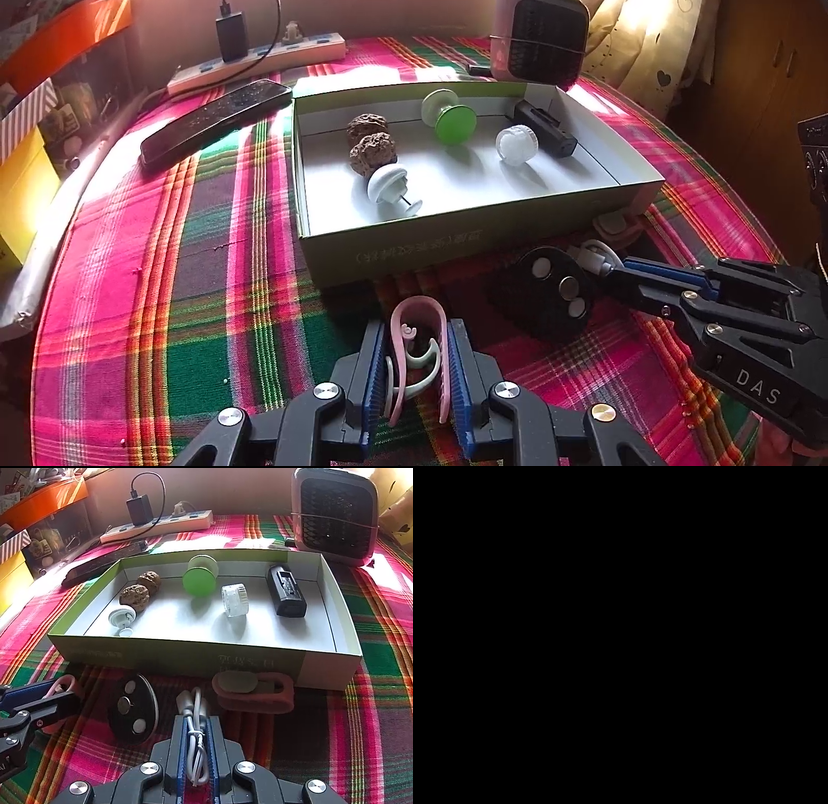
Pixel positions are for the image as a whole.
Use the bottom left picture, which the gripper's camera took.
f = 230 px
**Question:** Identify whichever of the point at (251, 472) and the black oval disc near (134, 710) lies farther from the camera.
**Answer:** the point at (251, 472)

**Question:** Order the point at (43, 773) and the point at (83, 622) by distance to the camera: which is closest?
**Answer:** the point at (43, 773)

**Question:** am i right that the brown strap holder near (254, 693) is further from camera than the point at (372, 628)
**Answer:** nope

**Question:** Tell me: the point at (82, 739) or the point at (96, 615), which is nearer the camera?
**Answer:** the point at (82, 739)

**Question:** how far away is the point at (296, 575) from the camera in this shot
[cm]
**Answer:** 23.7 centimetres

